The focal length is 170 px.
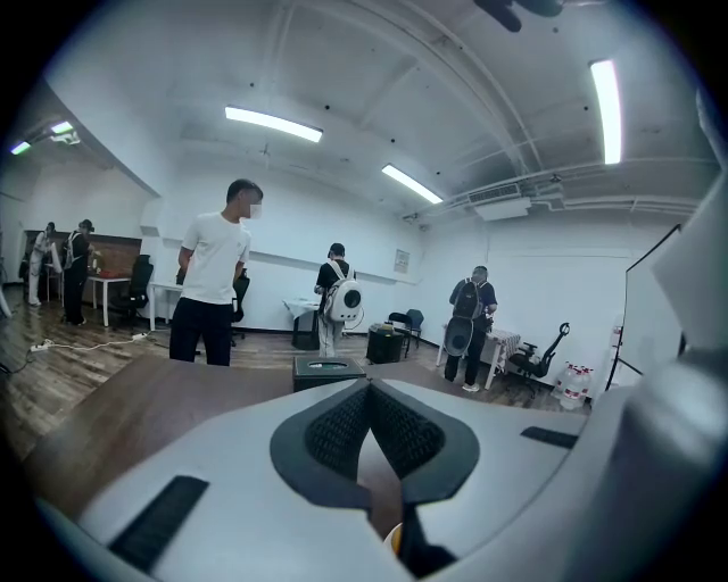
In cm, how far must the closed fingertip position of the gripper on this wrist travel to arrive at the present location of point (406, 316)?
331.9

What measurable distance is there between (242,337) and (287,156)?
141.65 inches

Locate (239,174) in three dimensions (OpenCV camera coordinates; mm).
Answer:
(-2596, -2399, 2585)

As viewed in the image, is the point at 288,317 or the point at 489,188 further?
the point at 288,317

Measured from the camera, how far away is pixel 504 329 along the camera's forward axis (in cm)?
286.2

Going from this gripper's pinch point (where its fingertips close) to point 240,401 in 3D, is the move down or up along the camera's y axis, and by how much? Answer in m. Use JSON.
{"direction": "down", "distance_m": 0.264}

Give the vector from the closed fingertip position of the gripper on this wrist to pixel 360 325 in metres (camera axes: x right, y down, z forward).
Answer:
(-0.213, 0.774, 4.178)

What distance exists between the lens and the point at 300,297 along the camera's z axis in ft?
11.637

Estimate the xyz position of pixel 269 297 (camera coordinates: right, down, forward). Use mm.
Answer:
(-2021, 87, 3231)

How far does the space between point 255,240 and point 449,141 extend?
391.2 centimetres

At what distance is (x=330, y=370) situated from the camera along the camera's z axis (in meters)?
0.516

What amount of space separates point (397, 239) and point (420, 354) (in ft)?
9.732

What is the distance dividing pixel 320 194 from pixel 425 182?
7.650 feet

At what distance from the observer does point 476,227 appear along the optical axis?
3585 mm

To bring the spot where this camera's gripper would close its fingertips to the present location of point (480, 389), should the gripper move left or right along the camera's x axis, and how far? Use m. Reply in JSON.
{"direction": "right", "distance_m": 1.682}

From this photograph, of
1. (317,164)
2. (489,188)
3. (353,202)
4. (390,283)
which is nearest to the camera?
(489,188)

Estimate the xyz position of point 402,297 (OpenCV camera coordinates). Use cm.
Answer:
(95.5, 12.1, 478.9)

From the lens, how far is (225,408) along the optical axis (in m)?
0.335

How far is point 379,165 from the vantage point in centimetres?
295.3

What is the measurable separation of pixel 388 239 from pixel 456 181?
2.118m

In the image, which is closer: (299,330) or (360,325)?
(299,330)

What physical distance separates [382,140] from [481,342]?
11.544 ft

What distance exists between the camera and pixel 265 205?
2.959 m

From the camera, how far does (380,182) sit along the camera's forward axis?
345.3cm

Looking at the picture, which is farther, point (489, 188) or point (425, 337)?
point (425, 337)

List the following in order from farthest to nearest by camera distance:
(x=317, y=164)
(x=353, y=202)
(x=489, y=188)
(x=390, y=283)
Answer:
(x=390, y=283) → (x=353, y=202) → (x=317, y=164) → (x=489, y=188)

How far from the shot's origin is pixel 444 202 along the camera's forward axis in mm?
3515
